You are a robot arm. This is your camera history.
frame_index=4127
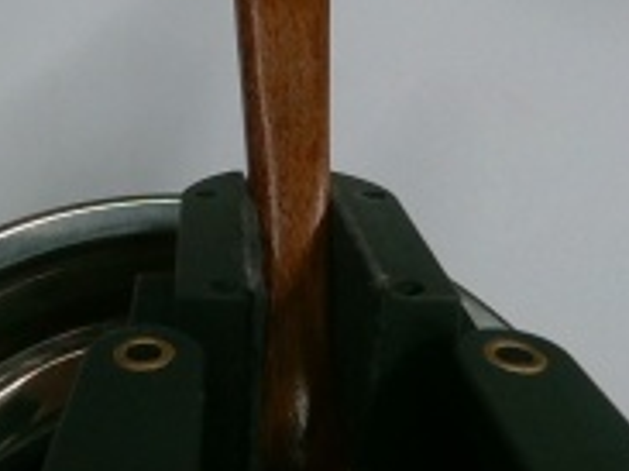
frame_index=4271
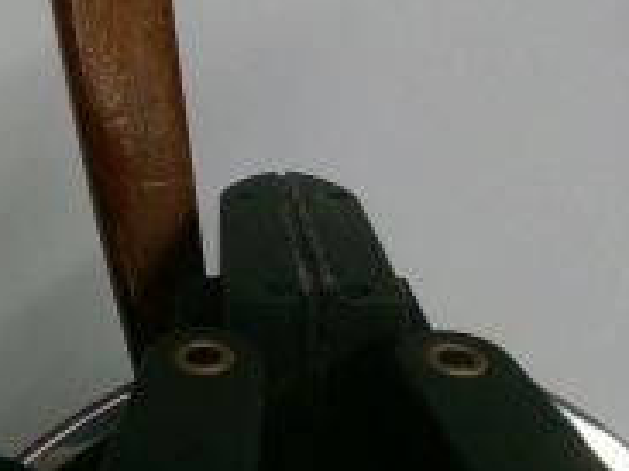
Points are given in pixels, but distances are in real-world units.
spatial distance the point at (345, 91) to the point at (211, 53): 3.7 centimeters
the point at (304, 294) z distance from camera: 8.3 centimeters
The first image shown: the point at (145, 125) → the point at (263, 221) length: 9.7 centimeters
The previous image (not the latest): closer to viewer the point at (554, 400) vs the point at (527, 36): the point at (554, 400)
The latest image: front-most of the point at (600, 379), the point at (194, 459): the point at (194, 459)
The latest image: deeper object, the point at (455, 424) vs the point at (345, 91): the point at (345, 91)
